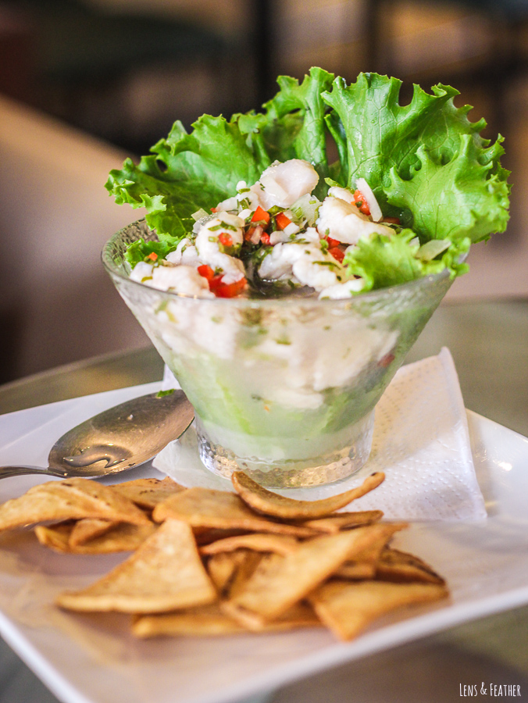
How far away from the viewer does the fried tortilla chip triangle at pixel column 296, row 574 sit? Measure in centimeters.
28.9 cm
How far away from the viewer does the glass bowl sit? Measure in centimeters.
33.8 cm
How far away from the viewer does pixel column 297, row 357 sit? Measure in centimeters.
33.4 cm
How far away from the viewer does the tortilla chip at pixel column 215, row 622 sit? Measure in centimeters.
28.8 cm
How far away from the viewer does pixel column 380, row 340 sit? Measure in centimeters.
34.4 cm
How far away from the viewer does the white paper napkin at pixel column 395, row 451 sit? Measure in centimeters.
38.5 cm
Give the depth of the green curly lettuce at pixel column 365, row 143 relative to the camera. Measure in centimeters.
39.6 cm
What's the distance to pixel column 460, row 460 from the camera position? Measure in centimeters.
36.7 cm
